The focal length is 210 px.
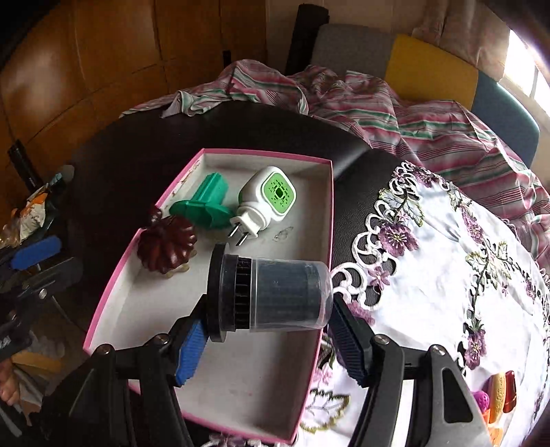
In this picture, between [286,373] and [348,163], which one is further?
[348,163]

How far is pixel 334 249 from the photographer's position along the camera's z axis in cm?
21.5

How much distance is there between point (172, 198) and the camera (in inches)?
9.51

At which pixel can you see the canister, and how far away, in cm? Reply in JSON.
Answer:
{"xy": [275, 296], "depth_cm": 9.9}

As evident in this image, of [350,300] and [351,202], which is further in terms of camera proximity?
[351,202]

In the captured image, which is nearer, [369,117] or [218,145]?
[218,145]

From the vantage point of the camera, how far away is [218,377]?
14.1 cm

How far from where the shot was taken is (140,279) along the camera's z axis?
7.53 inches

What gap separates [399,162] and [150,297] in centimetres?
44.4

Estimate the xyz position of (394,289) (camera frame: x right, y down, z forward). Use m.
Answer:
(0.129, 0.051, 0.188)

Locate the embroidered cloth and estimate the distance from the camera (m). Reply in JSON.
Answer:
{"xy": [430, 292], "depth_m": 0.184}

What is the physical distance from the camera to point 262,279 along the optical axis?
10.1cm

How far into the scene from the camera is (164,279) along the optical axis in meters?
0.192

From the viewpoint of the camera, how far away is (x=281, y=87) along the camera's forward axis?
1.714 feet

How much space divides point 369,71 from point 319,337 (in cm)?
98.6

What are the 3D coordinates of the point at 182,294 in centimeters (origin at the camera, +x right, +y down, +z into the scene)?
(-8.3, 5.1, 18.4)

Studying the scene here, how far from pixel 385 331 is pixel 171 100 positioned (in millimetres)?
863

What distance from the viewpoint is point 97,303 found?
177mm

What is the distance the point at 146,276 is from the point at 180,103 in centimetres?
52.8
